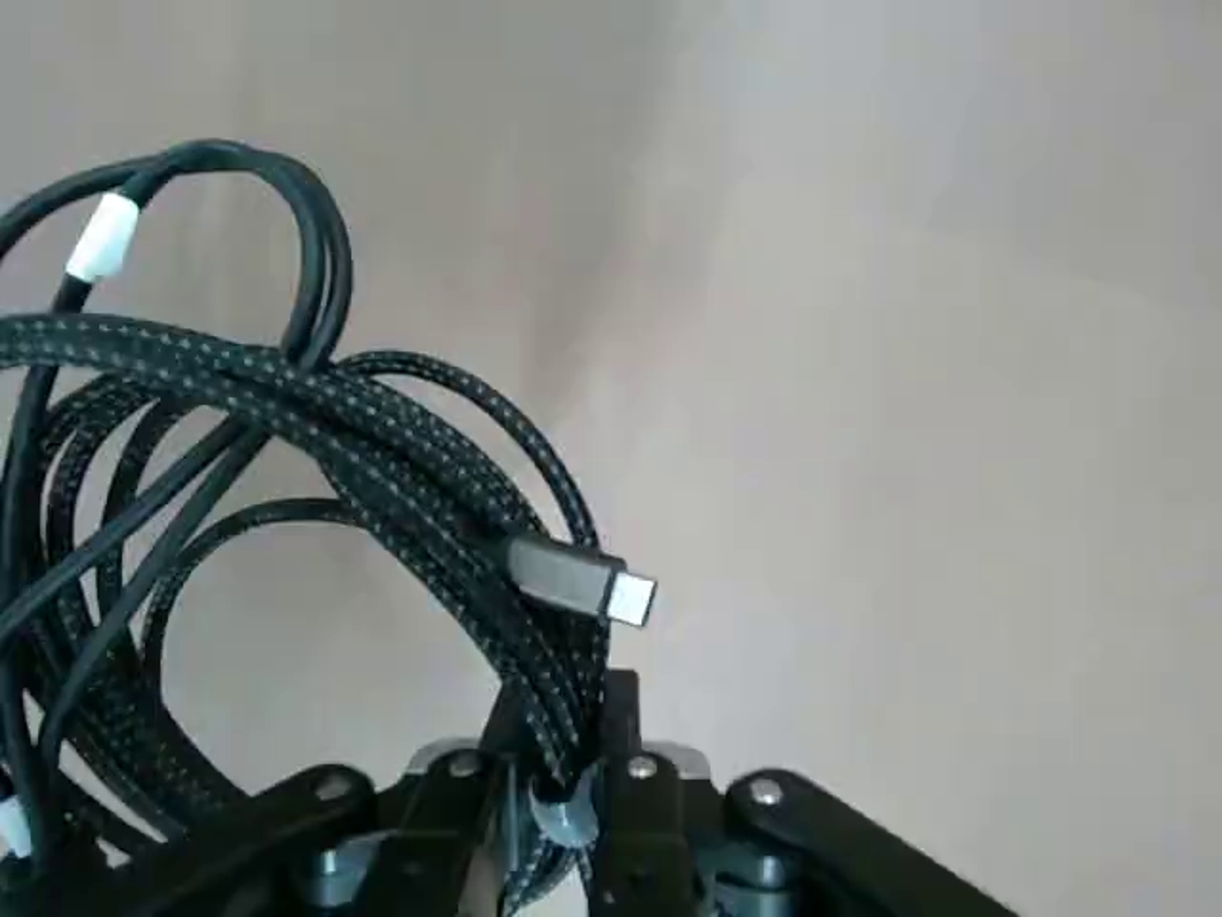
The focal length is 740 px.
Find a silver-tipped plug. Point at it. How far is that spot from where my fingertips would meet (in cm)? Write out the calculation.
Where the fingertips would meet: pixel (575, 709), depth ≈ 15.6 cm
Silver-tipped plug: pixel (583, 574), depth ≈ 12.0 cm
Forward = object depth - fingertip depth = 12.0 - 15.6 = -3.6 cm
Right of the fingertips ≈ 0.3 cm
Down from the fingertips ≈ -3.4 cm
Total distance = sqrt(forward^2 + right^2 + down^2) = sqrt((-3.6)^2 + 0.3^2 + (-3.4)^2) = 5.0 cm
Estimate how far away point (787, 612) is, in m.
0.327
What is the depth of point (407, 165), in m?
0.284
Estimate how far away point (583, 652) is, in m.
0.130
